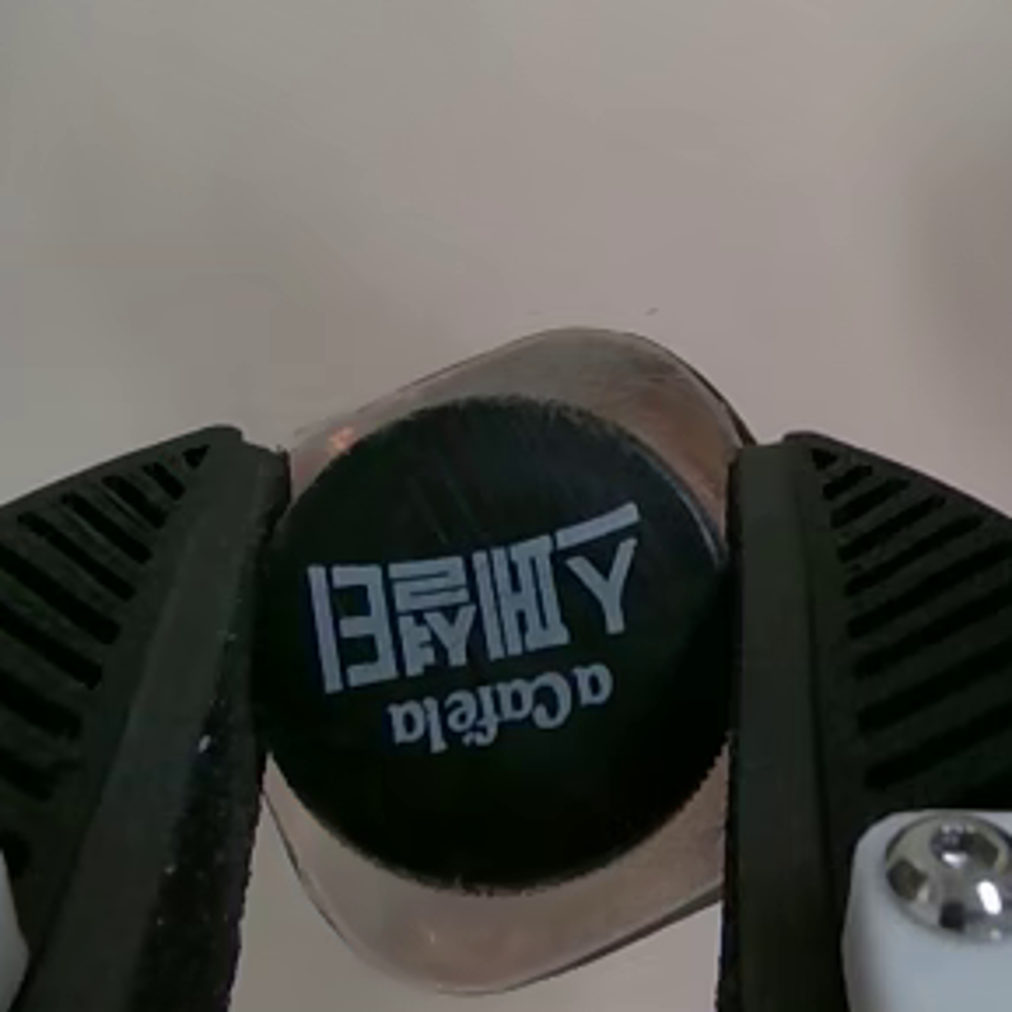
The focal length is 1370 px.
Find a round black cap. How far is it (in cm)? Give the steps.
Position in the image: (491, 642)
Opposite edges: (491, 400), (491, 887)
Span in the image = 887 - 400 = 487 px
True span: about 3.8 cm
Depth = focal length * true span / span in the image = 1370 * 3.8 / 487 = 10.7 cm
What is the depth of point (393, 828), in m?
0.10
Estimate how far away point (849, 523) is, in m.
0.11
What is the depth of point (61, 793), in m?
0.08
